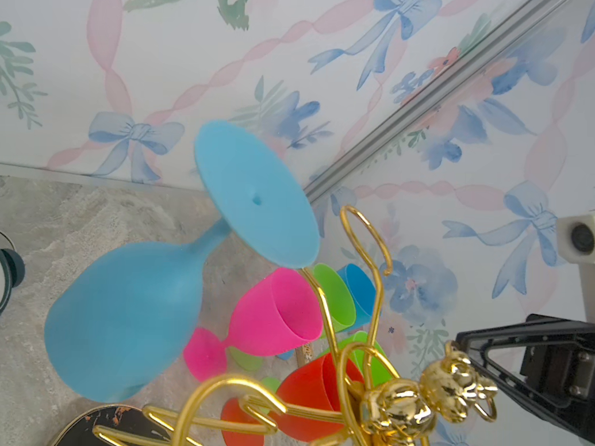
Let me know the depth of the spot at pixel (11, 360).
It's roughly 30.4 cm from the lens.
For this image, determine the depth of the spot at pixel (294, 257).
About 17.5 cm from the camera.
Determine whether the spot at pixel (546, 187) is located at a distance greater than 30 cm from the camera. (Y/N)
Y
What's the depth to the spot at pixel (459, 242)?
Estimated at 81.9 cm.
